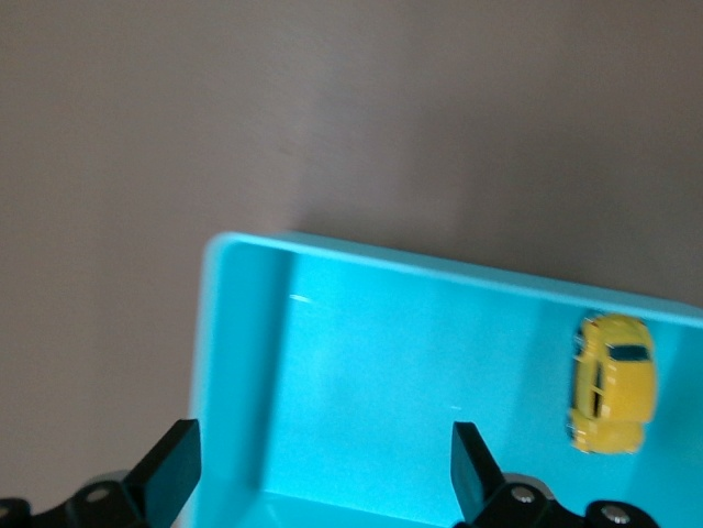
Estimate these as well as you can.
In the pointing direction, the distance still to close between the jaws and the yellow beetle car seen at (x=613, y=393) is 10.5 centimeters.
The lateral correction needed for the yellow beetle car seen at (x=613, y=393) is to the right.
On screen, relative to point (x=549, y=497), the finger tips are higher.
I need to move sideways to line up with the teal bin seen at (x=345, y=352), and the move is 0.3 centimeters to the right.
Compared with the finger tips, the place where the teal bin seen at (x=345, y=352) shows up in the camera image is higher.
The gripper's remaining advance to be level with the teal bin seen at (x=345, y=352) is 15.2 centimeters.
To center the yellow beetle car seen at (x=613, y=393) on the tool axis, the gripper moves 17.6 centimeters to the right and 2.7 centimeters down.
